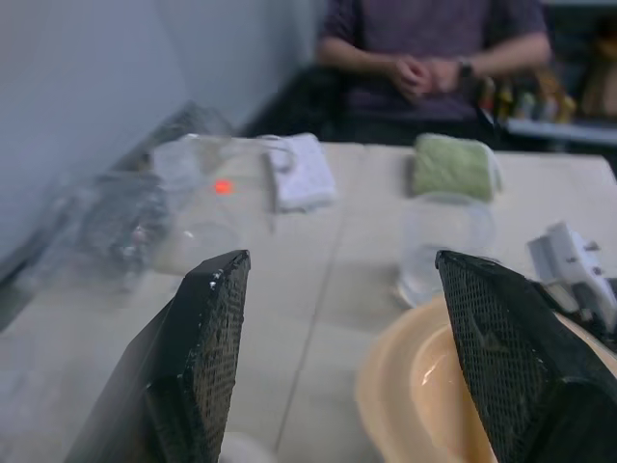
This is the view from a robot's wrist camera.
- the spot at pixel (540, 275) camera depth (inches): 10
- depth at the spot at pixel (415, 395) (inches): 7
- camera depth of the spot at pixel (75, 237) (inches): 22
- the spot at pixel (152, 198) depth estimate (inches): 22
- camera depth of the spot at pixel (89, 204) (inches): 24
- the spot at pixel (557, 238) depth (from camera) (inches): 10
